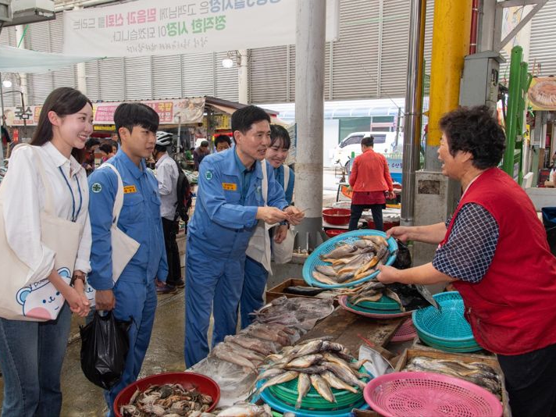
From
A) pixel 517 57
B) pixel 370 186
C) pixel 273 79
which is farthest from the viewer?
pixel 273 79

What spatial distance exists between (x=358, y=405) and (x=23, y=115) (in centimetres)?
1385

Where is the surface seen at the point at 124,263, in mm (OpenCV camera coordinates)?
(-967, 347, 2869)

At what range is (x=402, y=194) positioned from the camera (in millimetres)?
7277

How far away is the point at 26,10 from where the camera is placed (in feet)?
24.9

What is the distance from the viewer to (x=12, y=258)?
6.92 ft

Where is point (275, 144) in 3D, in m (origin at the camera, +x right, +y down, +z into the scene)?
(-0.03, -0.64, 4.54)

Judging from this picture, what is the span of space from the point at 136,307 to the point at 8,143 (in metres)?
12.6

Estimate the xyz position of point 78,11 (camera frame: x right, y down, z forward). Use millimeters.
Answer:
(-3417, -3376, 7782)

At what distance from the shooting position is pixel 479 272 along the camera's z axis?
219cm

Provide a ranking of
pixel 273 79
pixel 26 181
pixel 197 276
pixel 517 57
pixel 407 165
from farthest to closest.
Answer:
pixel 273 79 > pixel 407 165 > pixel 517 57 > pixel 197 276 > pixel 26 181

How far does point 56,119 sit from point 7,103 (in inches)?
1078

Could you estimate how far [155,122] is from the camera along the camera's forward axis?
3.08 metres

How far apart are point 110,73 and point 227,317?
21.6m

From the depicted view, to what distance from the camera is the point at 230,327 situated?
389 centimetres

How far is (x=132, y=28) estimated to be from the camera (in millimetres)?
7242

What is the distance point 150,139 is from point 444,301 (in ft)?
8.30

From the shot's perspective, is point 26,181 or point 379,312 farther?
point 379,312

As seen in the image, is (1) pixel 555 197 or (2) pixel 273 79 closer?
(1) pixel 555 197

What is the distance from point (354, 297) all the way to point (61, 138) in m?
2.52

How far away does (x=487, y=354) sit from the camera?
2975 mm

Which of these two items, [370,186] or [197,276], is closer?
[197,276]

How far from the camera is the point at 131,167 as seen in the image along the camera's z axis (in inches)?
119
